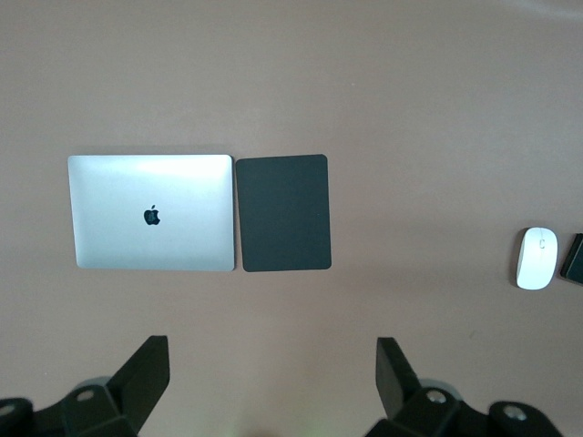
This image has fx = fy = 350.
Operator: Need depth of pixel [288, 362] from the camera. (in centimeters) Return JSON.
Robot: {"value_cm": 68.2}
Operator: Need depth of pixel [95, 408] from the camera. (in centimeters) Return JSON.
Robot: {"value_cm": 9.9}
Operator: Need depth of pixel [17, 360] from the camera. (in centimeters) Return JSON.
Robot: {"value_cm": 70.6}
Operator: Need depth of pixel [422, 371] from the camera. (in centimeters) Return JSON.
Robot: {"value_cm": 67.2}
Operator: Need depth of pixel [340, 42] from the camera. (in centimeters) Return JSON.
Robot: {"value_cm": 59.6}
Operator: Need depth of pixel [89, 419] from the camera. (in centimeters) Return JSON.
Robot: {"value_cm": 9.4}
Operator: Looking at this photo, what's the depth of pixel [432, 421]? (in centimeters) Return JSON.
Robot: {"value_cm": 9.3}
